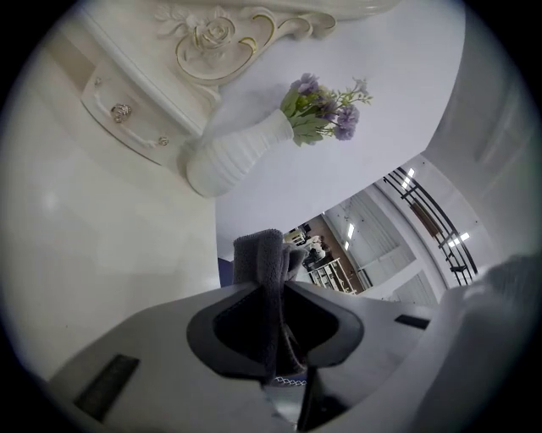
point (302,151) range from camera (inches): 14
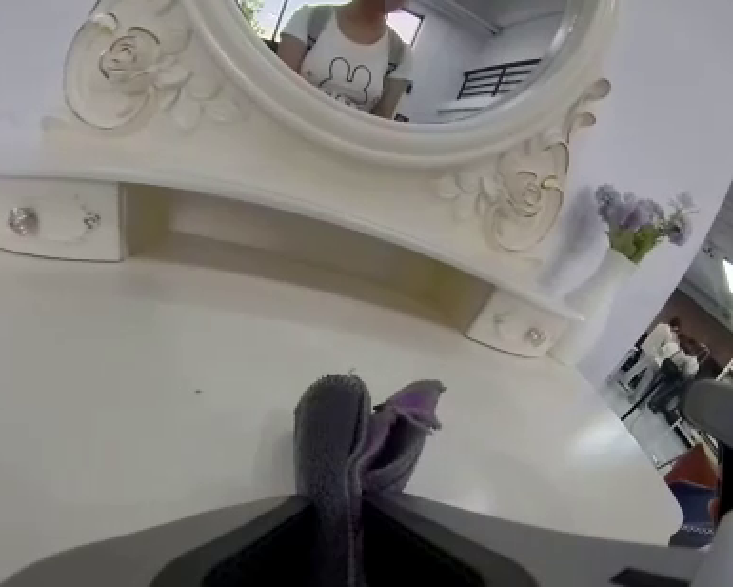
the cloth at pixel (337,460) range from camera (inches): 4
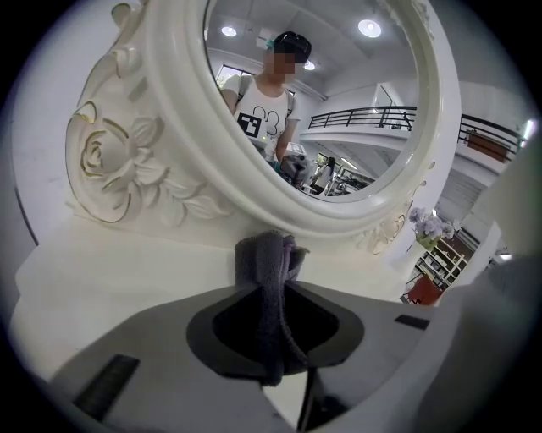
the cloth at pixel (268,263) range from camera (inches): 4
